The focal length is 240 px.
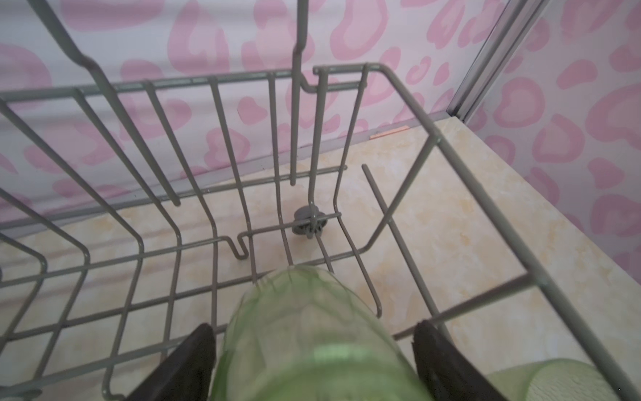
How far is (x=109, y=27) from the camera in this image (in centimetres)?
17.7

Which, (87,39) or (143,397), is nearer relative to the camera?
(143,397)

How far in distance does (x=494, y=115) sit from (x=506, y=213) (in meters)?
0.20

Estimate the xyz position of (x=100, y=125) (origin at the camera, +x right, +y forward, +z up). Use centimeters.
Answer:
(-10.8, 11.5, 3.5)

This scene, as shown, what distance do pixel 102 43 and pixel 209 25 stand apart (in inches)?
3.24

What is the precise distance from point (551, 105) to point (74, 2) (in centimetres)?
53.3

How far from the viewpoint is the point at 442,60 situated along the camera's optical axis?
0.36m

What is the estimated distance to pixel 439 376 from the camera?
7.7 cm

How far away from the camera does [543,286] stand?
0.08 metres

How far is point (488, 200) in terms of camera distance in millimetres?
94

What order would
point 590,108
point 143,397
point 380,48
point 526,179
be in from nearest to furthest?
point 143,397 → point 380,48 → point 590,108 → point 526,179

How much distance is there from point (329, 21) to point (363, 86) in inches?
5.95

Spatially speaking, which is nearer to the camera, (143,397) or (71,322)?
(143,397)

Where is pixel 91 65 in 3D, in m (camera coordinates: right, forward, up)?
(-0.092, 0.094, 0.051)

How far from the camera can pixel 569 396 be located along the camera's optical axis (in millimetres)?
126

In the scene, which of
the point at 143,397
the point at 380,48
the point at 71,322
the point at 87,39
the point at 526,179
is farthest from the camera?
the point at 526,179

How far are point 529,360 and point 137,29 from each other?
16.55 inches

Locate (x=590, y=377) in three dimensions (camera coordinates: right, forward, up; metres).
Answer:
(0.142, 0.133, -0.087)

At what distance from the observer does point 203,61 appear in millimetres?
222

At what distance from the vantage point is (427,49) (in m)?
0.33

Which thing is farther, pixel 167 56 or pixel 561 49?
pixel 561 49

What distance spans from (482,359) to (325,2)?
0.34 meters

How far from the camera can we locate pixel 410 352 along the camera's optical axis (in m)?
0.21
